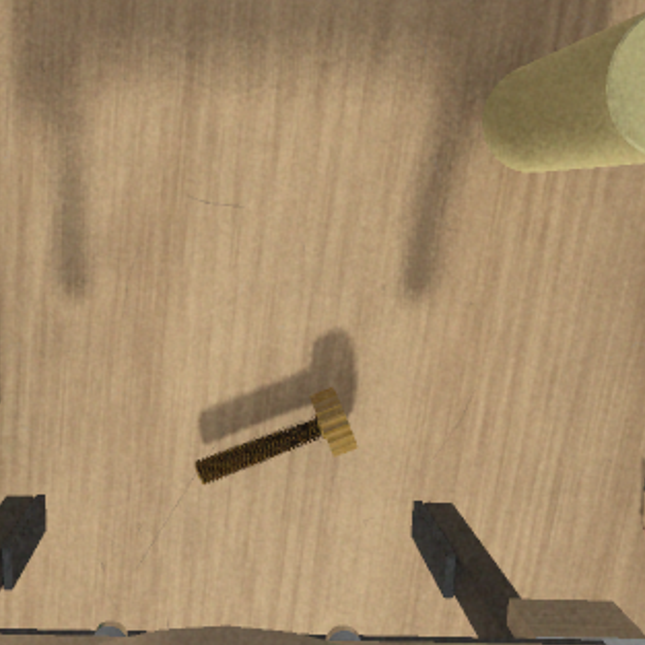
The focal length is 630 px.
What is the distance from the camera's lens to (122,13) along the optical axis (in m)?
0.17

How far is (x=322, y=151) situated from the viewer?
0.603 feet

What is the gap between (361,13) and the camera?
178 millimetres

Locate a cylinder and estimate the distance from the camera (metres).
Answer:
(631, 91), 0.130 metres

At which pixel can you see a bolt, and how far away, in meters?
(273, 446), 0.186 meters

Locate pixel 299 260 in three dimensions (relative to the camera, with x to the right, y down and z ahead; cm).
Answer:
(-0.7, -1.8, 18.9)

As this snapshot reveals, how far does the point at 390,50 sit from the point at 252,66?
0.128ft

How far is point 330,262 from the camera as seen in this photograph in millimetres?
191

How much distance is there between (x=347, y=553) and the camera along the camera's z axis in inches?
8.27

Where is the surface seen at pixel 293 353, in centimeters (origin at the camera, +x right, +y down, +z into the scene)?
(-1.0, 0.9, 19.4)

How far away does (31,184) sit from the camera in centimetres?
17.3

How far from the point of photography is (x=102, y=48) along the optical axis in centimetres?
16.9

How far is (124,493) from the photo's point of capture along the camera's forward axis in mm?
196
